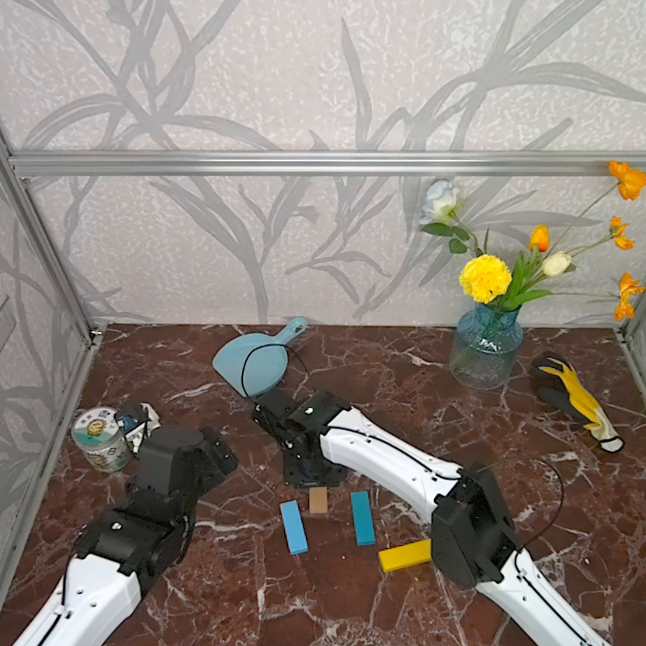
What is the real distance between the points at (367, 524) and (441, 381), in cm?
36.0
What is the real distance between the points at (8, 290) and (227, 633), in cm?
69.5
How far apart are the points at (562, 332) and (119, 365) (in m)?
0.939
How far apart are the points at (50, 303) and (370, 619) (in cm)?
85.9
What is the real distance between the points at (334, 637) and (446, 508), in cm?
34.1
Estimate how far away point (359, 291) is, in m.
1.211
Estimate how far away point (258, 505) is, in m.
0.973
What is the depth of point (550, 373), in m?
1.110
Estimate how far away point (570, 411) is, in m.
1.069
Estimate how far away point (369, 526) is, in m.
0.939
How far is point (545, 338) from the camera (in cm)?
122.2
